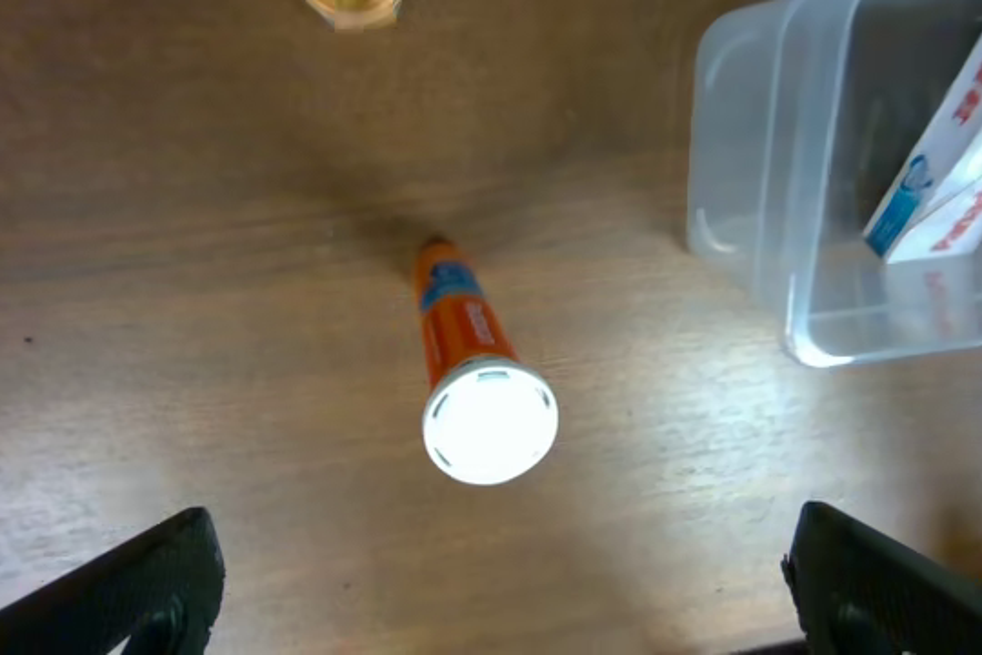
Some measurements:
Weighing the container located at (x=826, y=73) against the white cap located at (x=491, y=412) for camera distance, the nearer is the white cap.
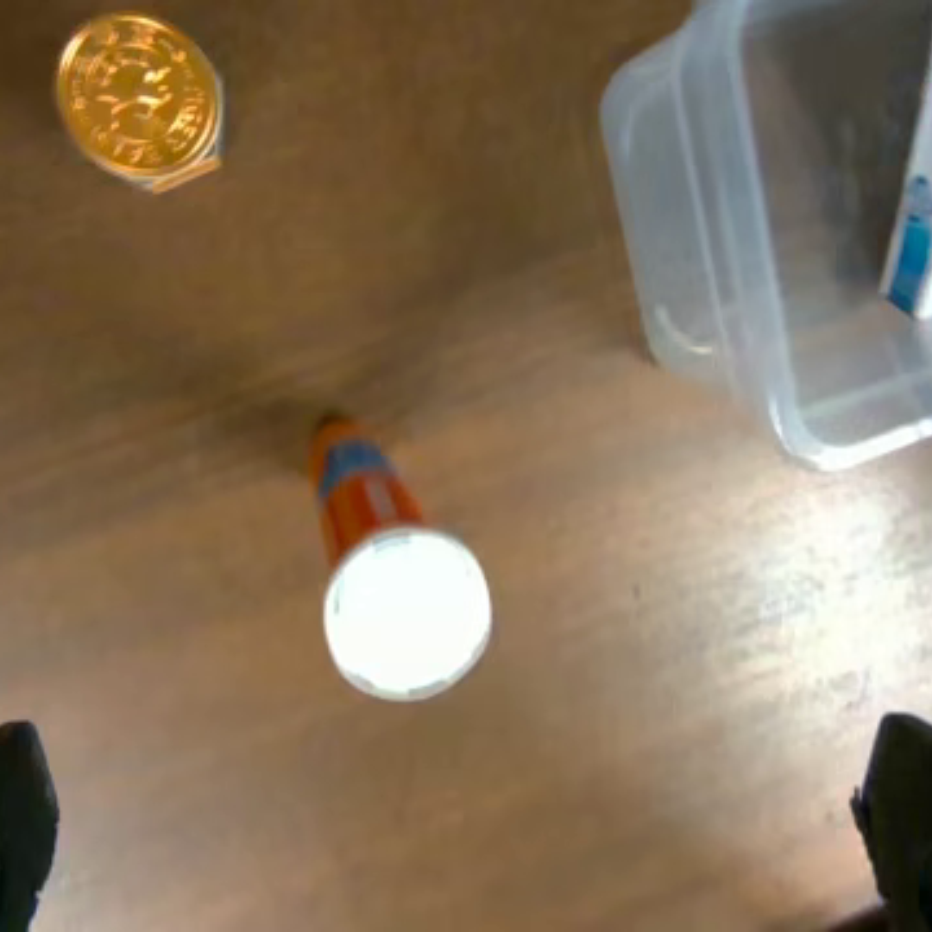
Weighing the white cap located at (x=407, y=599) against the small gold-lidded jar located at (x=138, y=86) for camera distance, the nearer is the white cap.
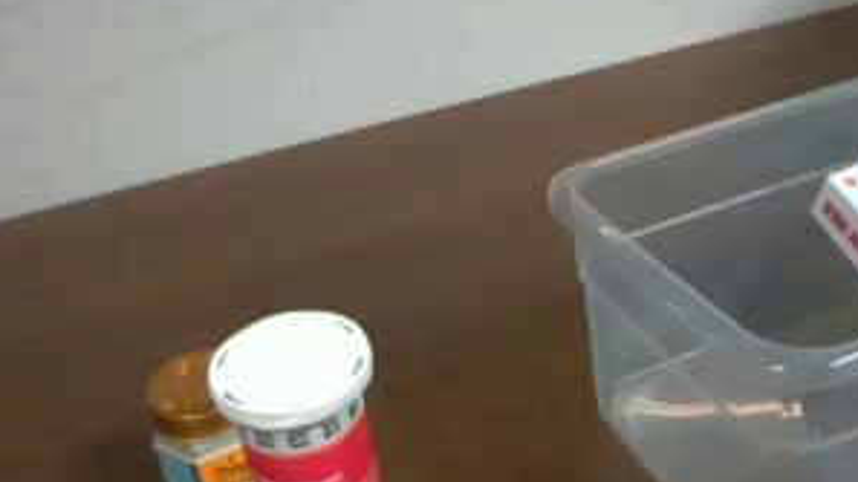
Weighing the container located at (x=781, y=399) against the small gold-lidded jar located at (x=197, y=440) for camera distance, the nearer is the container.
